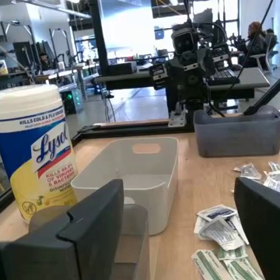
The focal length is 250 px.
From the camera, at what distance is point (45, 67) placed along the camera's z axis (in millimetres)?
4968

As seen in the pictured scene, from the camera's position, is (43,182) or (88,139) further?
(88,139)

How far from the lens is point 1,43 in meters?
4.905

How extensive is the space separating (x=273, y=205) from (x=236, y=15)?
15.655 feet

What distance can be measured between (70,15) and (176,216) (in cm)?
565.2

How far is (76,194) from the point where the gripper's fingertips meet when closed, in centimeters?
27.2

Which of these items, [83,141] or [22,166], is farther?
[83,141]

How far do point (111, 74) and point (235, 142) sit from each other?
849 millimetres

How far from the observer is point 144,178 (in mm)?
507

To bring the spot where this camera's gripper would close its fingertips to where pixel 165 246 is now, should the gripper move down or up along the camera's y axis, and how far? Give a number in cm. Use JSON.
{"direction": "down", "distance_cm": 12.1}

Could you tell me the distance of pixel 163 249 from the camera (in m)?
0.325

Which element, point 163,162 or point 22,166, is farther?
point 163,162

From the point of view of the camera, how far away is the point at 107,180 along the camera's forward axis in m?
0.477

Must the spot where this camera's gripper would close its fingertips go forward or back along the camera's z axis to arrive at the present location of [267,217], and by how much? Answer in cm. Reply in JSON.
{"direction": "back", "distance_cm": 3.0}

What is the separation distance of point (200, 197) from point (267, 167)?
168 millimetres

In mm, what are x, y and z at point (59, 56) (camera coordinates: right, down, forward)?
(-1588, -1654, 5079)

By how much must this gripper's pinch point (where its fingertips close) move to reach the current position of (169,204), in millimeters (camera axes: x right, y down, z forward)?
(29, 77, 266)

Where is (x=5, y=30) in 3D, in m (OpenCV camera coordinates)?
(-2.543, -2.074, 4.907)

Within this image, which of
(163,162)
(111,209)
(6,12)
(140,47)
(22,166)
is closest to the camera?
(111,209)

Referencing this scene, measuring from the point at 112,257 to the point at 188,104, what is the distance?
26.79 inches

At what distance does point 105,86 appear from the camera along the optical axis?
1.258 m

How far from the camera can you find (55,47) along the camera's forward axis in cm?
514.6

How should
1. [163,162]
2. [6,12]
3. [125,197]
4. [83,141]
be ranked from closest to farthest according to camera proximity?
[125,197] → [163,162] → [83,141] → [6,12]

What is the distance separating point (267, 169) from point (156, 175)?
0.722ft

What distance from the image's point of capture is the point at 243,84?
0.999 meters

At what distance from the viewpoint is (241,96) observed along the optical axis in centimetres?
100.6

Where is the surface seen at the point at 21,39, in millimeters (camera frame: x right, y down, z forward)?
(-2360, -2007, 5142)
